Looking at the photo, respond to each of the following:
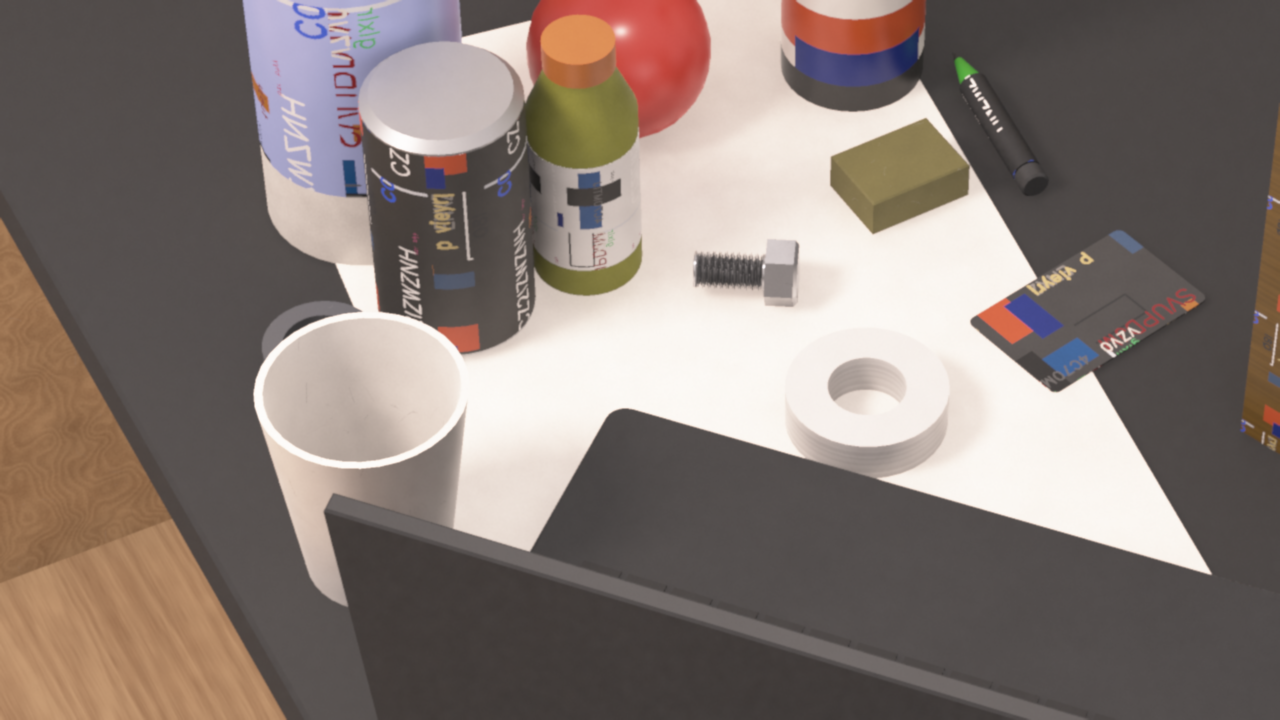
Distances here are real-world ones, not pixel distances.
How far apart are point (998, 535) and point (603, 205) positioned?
218mm

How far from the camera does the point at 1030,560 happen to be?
1.63 metres

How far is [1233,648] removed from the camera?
5.234 feet

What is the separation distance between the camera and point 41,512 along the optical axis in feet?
8.33

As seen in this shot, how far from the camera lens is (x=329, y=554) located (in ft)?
5.29

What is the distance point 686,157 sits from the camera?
5.932 ft

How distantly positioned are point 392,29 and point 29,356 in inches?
32.44

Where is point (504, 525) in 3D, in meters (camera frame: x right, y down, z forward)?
(-0.054, 0.066, 1.663)

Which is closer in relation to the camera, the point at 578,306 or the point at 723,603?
the point at 723,603

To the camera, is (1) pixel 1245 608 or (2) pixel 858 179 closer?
(1) pixel 1245 608

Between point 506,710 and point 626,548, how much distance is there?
0.576 ft

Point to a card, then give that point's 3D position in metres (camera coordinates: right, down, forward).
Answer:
(1087, 311), at (0.186, -0.020, 1.737)

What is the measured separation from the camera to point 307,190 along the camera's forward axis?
174.2 centimetres

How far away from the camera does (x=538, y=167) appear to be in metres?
1.71

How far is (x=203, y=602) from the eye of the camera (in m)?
2.55

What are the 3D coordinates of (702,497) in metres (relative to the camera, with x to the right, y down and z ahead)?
(0.025, 0.054, 1.655)

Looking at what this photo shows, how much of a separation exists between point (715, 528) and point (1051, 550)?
13.1 centimetres
